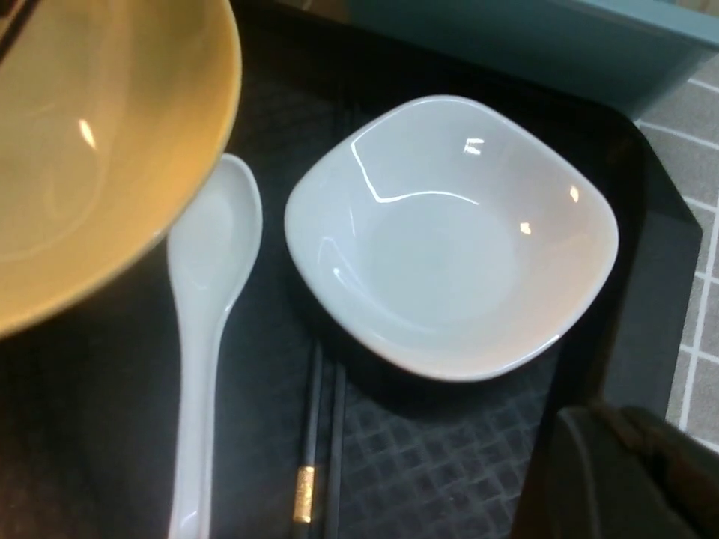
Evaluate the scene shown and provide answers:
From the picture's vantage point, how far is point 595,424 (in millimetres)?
101

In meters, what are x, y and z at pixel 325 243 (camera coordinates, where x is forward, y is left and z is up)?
(0.303, 0.015, 0.012)

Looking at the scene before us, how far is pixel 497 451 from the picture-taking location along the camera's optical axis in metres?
0.282

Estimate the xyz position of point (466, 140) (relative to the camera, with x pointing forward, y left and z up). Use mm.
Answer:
(332, -52, 63)

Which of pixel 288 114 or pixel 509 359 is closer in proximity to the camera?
pixel 509 359

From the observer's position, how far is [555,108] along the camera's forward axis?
0.366 m

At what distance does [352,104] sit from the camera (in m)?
0.375

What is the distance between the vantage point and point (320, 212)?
30.6cm

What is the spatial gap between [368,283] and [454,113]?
0.094 m

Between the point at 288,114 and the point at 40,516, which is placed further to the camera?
the point at 288,114

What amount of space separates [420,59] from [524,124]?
68 mm

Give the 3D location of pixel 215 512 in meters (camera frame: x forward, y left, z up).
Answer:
(0.266, 0.057, -0.096)

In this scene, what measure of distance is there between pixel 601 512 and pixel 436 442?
8.12 inches

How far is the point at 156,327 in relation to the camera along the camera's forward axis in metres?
0.305

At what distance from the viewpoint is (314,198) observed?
1.000 feet

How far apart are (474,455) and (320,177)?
139 mm

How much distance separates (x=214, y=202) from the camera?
327 millimetres

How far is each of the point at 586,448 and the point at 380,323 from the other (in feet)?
0.651

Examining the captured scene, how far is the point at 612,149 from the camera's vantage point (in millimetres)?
358
